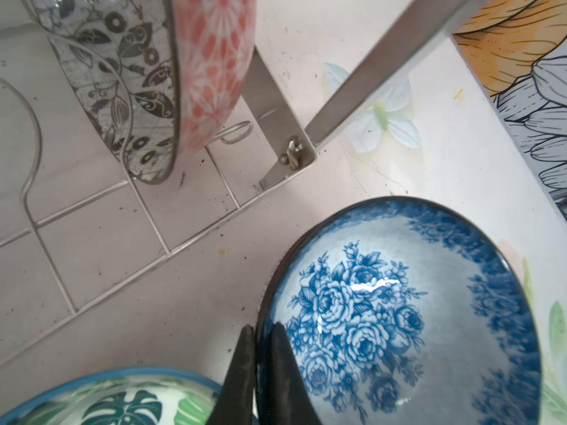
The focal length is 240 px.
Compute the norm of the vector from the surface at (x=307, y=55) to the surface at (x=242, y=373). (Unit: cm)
The 3D distance between the surface at (x=307, y=55) and the surface at (x=242, y=373) comes to 22.4 centimeters.
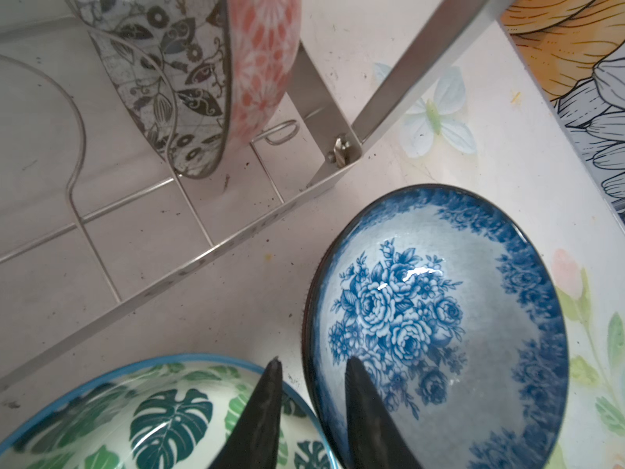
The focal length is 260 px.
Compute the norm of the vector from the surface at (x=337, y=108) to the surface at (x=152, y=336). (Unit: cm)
The 3D distance between the surface at (x=337, y=108) and the surface at (x=152, y=336) comes to 14.0 centimeters.
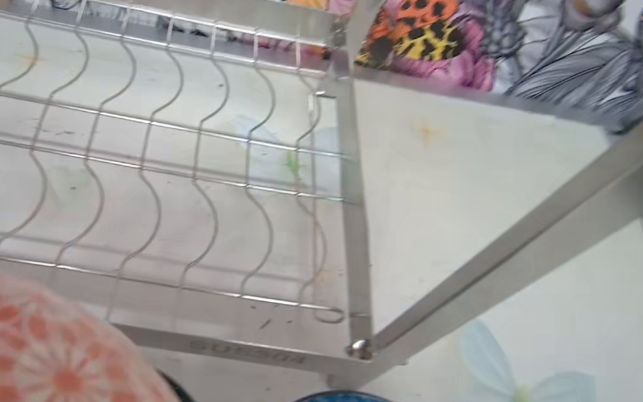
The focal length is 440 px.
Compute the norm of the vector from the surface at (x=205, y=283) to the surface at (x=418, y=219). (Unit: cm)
The 3D distance between the surface at (x=205, y=283) and the surface at (x=418, y=219) comes to 19.5 centimeters.
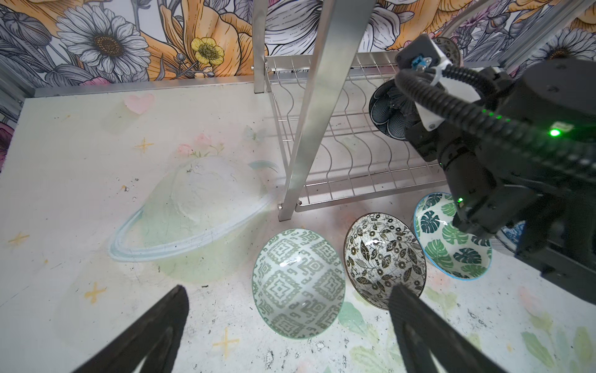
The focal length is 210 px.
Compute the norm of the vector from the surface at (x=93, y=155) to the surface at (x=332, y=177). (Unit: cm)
The 3D distance between the surface at (x=93, y=155) and the surface at (x=332, y=177) comes to 41.3 centimeters.
